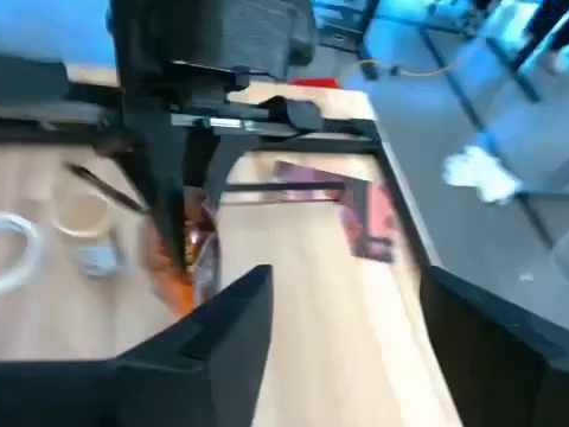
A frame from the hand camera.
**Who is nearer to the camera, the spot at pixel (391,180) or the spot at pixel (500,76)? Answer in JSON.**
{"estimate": "spot at pixel (391,180)"}

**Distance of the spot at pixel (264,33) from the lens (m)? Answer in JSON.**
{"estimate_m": 0.17}

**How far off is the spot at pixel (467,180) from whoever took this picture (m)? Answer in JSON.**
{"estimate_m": 2.00}

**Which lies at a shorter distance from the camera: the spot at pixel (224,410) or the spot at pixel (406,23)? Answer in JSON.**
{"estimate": "spot at pixel (224,410)"}

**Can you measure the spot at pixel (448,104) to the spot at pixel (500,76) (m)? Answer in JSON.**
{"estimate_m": 0.81}

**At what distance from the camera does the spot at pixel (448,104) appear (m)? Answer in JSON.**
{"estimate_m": 2.41}

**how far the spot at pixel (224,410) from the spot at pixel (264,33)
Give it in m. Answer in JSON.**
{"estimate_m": 0.15}

